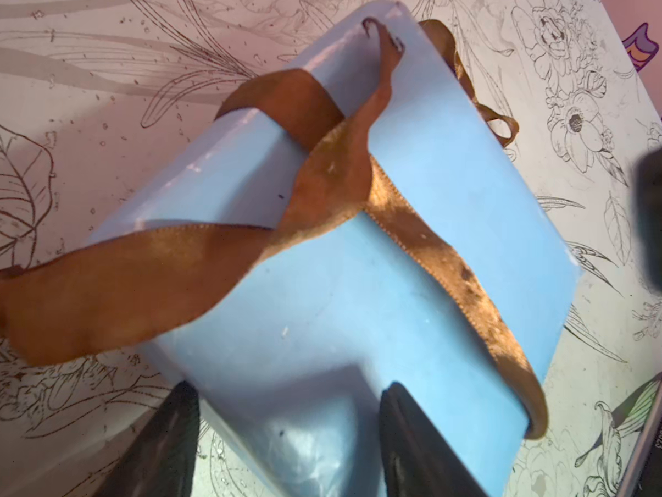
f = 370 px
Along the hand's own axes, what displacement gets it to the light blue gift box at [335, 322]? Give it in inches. right 0.4, up 0.8, forward 0.3
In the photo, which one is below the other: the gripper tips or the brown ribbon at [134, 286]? the gripper tips
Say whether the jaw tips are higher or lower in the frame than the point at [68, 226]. lower
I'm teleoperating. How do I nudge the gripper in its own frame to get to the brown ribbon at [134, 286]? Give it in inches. left 1.3, up 1.5, back 0.1
